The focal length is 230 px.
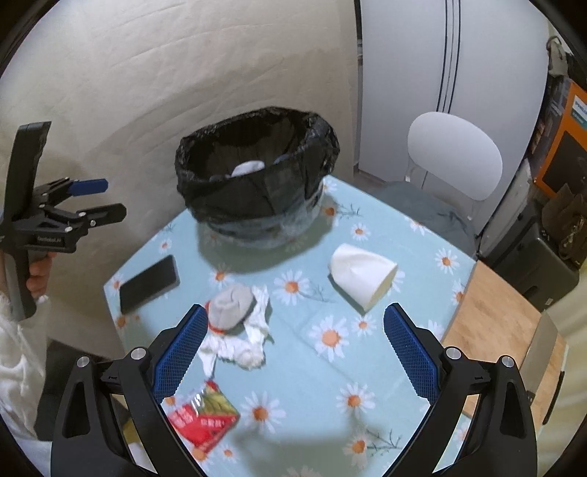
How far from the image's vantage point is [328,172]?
0.320 meters

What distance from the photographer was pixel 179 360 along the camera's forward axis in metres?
0.077

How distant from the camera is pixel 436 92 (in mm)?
769

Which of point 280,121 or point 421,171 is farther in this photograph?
point 421,171

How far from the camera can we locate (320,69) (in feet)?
1.967

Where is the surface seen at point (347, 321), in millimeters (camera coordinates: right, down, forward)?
(83, 118, 321)

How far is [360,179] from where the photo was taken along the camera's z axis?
1.548 metres

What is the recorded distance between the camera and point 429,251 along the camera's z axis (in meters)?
0.369

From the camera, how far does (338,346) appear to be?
0.302m

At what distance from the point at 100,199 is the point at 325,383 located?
0.563 meters

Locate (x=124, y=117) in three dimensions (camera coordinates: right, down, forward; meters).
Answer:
(-0.344, -0.258, 0.311)

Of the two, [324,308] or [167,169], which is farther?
[167,169]

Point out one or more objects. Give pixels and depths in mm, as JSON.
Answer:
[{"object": "table", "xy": [411, 242], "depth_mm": 385}]

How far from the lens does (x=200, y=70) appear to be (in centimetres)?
37.0

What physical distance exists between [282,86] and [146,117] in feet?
1.296

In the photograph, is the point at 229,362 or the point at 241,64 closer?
the point at 229,362

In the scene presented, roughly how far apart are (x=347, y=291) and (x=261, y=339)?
0.146 m

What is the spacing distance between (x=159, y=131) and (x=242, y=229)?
1.053 feet
